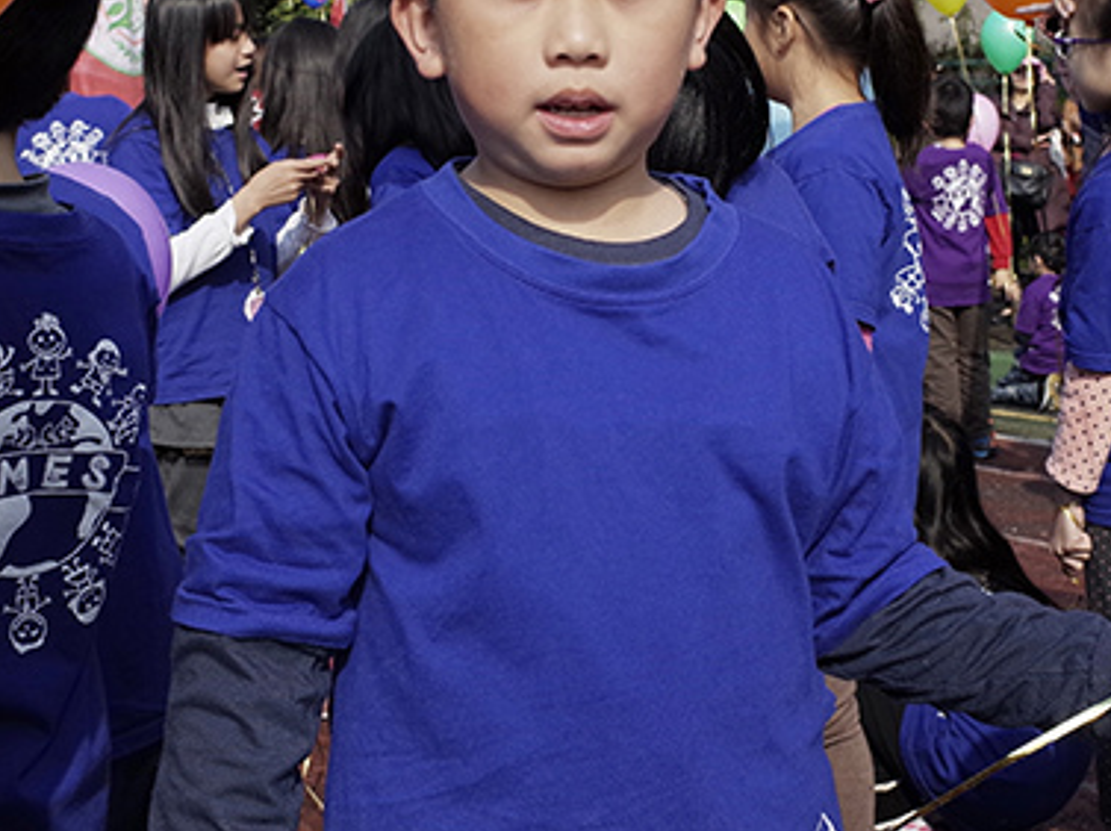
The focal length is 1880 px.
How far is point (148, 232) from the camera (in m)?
3.314
